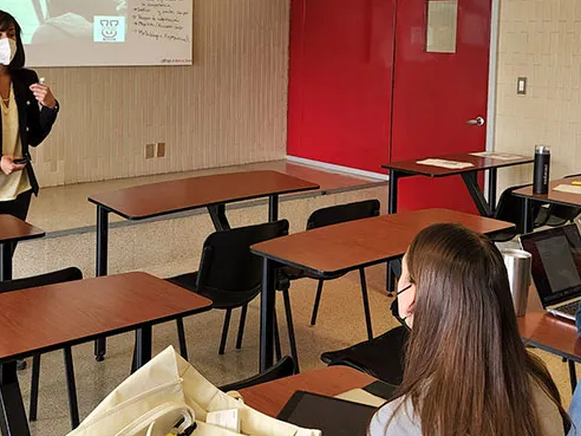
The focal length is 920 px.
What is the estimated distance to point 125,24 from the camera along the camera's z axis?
7.19 metres

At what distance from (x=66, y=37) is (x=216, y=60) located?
4.63ft

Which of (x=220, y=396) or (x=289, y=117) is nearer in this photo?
(x=220, y=396)

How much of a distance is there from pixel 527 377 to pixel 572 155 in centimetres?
485

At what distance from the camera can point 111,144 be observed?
7274 mm

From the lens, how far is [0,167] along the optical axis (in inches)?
151

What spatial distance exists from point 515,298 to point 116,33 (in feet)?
17.3

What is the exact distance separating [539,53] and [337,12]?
2209 mm

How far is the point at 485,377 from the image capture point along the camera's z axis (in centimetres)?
141

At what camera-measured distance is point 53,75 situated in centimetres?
686

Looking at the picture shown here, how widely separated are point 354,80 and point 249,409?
6.44 meters

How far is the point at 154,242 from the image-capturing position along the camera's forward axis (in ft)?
18.2

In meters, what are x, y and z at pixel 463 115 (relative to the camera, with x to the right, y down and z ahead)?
(1.28, -0.76, 6.84)

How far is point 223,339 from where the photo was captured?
4288 millimetres

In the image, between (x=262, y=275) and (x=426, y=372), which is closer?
(x=426, y=372)

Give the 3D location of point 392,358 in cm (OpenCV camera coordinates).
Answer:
(33, 46, 300)

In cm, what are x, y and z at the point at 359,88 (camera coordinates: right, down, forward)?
(58, -109, 772)

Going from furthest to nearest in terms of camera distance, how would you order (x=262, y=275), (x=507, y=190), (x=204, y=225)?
(x=204, y=225)
(x=507, y=190)
(x=262, y=275)

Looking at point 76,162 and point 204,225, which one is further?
point 76,162

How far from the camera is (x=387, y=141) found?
24.7 feet

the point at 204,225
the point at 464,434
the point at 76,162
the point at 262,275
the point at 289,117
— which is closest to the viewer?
the point at 464,434

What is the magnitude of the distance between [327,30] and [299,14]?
404 mm

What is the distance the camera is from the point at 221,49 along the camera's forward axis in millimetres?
7843
